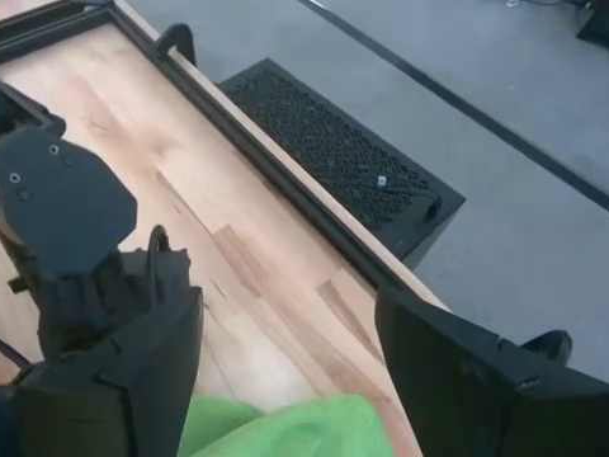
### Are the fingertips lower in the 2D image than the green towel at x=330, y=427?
no

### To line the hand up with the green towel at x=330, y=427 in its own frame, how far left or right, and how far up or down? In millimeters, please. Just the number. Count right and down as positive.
+52, +207

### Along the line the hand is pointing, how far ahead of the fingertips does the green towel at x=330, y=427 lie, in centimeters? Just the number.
15.6

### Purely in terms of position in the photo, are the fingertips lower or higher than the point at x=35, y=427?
higher

